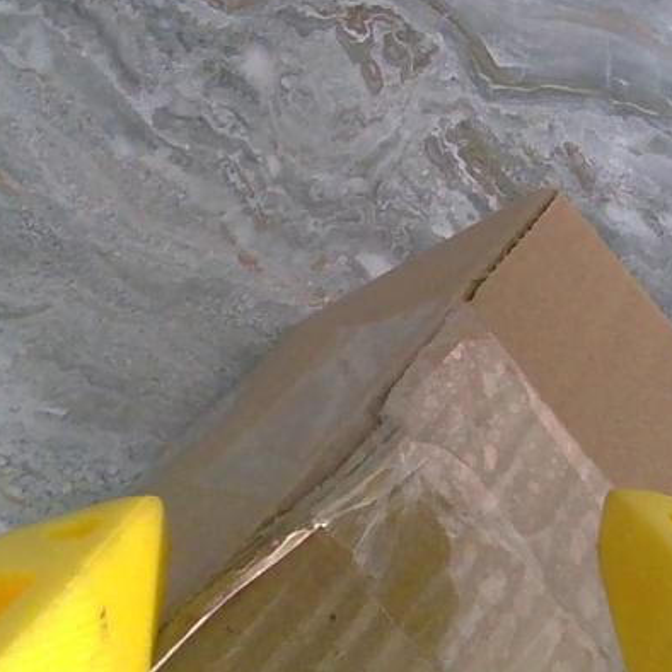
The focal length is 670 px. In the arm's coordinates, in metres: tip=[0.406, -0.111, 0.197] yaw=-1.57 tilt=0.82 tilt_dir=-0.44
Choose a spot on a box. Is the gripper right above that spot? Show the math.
Box: pixel (376, 555)
Where the gripper would land: (343, 523)
Gap right in the image ≈ 0.006 m
Gap up in the image ≈ -0.005 m
Image right, in the arm's axes = (cos(yaw), sin(yaw)) = (cos(-1.57), sin(-1.57)) = (0.001, -1.000)
Image up, in the arm's axes = (-sin(yaw), cos(yaw)) = (1.000, 0.001)
Move = gap right × image right + gap up × image up = 0.006 × (0.001, -1.000) + (-0.005) × (1.000, 0.001) = (-0.005, -0.006) m
New position = tip + move = (0.406, -0.111) + (-0.005, -0.006) = (0.401, -0.117) m
Length of the move = √((-0.005)² + (-0.006)²) = 0.008 m
Lined up (within 0.02 m)? 0.008 < 0.02, so yes
